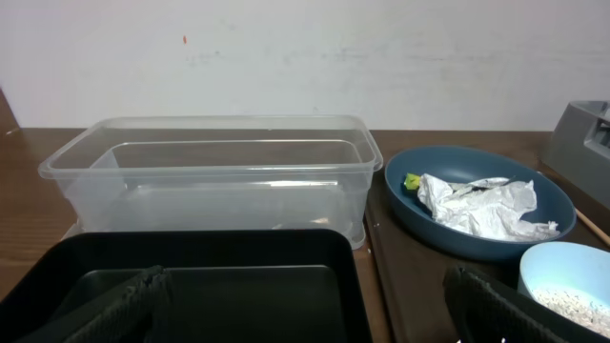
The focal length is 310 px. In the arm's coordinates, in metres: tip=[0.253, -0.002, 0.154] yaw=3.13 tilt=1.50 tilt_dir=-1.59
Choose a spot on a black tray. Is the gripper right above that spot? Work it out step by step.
Black tray: pixel (211, 285)
Where the gripper would land: below the image
Gap right in the image: about -0.084 m
Gap up in the image: about 0.132 m
Image right, in the arm's axes = (cos(yaw), sin(yaw)) = (cos(3.13), sin(3.13)) = (-1.000, 0.012)
Image up, in the arm's axes = (-sin(yaw), cos(yaw)) = (-0.012, -1.000)
Move = gap right * image right + gap up * image up = -0.084 * (-1.000, 0.012) + 0.132 * (-0.012, -1.000) = (0.082, -0.133) m
Goal = tip + move = (0.253, -0.002) + (0.082, -0.133) = (0.335, -0.135) m
Distance to move = sqrt(0.082^2 + (-0.133)^2) = 0.156 m
Lined up (within 0.02 m)? 0.156 >= 0.02, so no
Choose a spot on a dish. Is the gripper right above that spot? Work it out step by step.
Dish: pixel (440, 237)
Where the gripper would land: below the image
Gap right in the image: about 0.144 m
Gap up in the image: about 0.175 m
Image right, in the arm's axes = (cos(yaw), sin(yaw)) = (cos(3.13), sin(3.13)) = (-1.000, 0.012)
Image up, in the arm's axes = (-sin(yaw), cos(yaw)) = (-0.012, -1.000)
Move = gap right * image right + gap up * image up = 0.144 * (-1.000, 0.012) + 0.175 * (-0.012, -1.000) = (-0.146, -0.173) m
Goal = tip + move = (0.253, -0.002) + (-0.146, -0.173) = (0.107, -0.175) m
Distance to move = sqrt((-0.146)^2 + (-0.173)^2) = 0.226 m
Lined up (within 0.02 m)? 0.226 >= 0.02, so no
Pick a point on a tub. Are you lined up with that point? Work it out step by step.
Tub: pixel (214, 171)
Where the gripper would land: below the image
Gap right in the image: about -0.080 m
Gap up in the image: about 0.175 m
Image right, in the arm's axes = (cos(yaw), sin(yaw)) = (cos(3.13), sin(3.13)) = (-1.000, 0.012)
Image up, in the arm's axes = (-sin(yaw), cos(yaw)) = (-0.012, -1.000)
Move = gap right * image right + gap up * image up = -0.080 * (-1.000, 0.012) + 0.175 * (-0.012, -1.000) = (0.078, -0.176) m
Goal = tip + move = (0.253, -0.002) + (0.078, -0.176) = (0.331, -0.178) m
Distance to move = sqrt(0.078^2 + (-0.176)^2) = 0.193 m
Lined up (within 0.02 m)? 0.193 >= 0.02, so no
